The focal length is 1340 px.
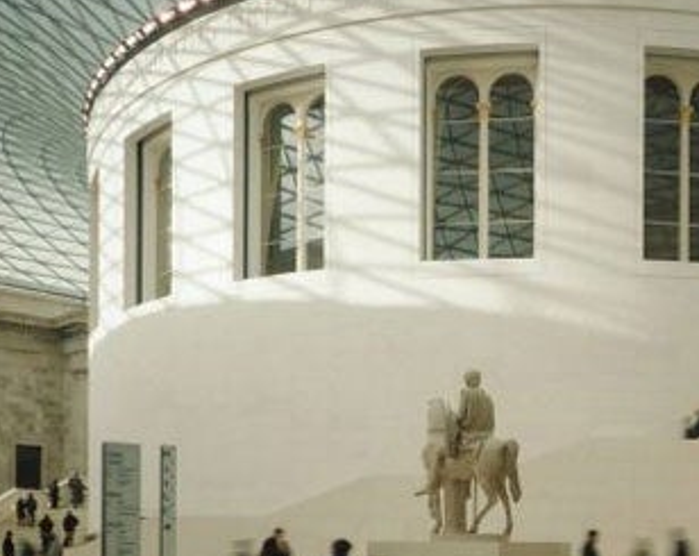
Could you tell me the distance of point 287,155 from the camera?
40252mm

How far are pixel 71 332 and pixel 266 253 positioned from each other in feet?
114

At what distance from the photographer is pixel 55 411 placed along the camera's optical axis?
72.9 m

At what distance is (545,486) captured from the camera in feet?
98.4

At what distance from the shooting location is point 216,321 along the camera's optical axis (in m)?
39.4

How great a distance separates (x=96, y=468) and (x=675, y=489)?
75.6 ft

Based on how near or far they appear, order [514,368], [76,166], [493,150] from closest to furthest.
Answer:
[514,368], [493,150], [76,166]

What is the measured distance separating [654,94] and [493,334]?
26.6ft

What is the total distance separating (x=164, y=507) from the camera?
25724mm

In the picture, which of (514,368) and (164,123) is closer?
(514,368)

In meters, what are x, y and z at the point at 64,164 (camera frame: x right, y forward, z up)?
(-14.96, 72.64, 6.08)

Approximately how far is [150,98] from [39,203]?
3424cm

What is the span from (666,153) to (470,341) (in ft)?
25.1

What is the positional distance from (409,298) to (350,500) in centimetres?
587

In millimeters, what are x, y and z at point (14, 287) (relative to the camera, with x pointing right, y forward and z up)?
(-17396, 72822, -363)

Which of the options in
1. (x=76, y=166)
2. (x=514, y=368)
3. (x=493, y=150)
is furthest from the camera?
(x=76, y=166)

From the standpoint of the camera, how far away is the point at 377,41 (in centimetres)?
3671

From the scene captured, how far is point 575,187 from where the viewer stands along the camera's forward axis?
34660 mm

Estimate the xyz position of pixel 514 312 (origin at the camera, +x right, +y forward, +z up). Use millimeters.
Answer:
(4285, 34741, -890)

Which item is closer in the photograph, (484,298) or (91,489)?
(484,298)

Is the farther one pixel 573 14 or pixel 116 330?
pixel 116 330

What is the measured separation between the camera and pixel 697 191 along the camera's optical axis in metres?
36.6

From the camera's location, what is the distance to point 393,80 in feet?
120
